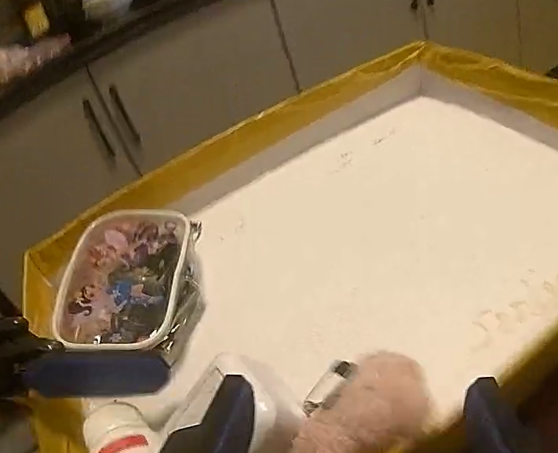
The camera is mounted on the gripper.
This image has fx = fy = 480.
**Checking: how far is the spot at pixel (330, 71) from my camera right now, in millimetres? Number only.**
1056

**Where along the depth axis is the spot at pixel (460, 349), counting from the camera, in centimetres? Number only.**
18.1

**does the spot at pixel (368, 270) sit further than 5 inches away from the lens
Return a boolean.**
true

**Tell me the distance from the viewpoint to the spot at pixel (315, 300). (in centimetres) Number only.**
23.0

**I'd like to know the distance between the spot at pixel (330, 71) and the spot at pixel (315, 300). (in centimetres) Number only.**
91.8

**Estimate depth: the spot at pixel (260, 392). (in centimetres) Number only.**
15.4

